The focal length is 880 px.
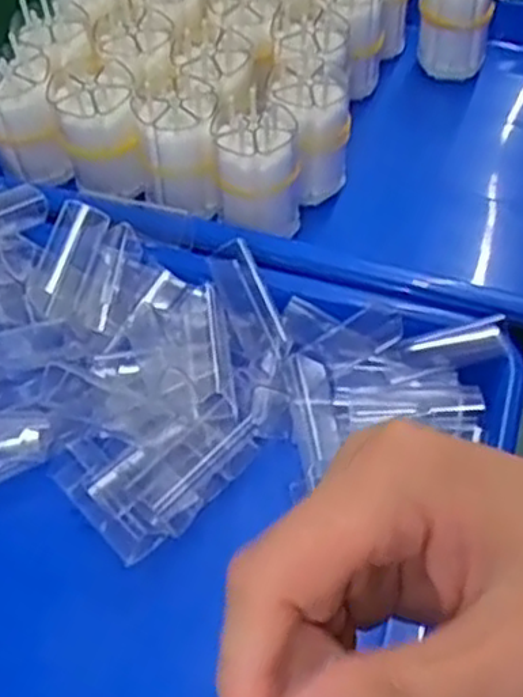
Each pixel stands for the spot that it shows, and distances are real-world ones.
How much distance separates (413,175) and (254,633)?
1.083 feet

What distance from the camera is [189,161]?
1.352 ft

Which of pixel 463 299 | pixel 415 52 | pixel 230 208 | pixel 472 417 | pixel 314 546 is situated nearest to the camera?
pixel 314 546

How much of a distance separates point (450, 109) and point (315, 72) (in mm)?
130

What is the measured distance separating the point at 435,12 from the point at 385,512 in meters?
0.369

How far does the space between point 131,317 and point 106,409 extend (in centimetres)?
4.2

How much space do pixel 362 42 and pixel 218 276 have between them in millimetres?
157

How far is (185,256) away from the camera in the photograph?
0.407 meters

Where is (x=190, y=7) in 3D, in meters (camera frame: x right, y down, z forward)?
(-0.035, -0.174, 0.458)

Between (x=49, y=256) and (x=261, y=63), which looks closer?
(x=49, y=256)

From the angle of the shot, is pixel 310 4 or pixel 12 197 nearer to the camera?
pixel 12 197

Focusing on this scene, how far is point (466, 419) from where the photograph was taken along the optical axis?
0.346 metres

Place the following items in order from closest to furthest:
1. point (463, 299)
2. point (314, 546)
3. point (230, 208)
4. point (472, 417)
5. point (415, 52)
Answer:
point (314, 546) < point (472, 417) < point (463, 299) < point (230, 208) < point (415, 52)

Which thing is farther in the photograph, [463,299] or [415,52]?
[415,52]

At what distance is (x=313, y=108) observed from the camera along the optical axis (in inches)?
16.11

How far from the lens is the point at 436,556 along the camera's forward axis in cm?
20.4

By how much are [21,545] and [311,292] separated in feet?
0.527

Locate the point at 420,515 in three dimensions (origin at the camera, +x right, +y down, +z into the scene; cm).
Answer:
(3.7, 3.9, 20.1)

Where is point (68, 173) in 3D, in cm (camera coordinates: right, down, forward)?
(-9.7, -8.8, 45.6)

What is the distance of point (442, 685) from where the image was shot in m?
0.185

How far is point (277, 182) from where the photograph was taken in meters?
0.401

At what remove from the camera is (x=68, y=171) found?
45.5 cm

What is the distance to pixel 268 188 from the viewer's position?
40.2cm
